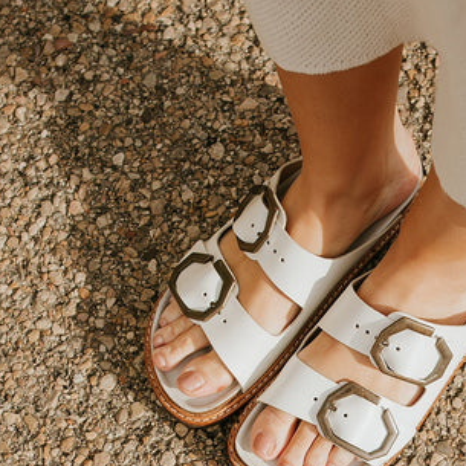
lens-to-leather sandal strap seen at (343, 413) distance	87.3 cm
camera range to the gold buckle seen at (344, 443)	87.3 cm
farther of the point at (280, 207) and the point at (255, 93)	the point at (255, 93)
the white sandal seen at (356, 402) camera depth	87.2 cm
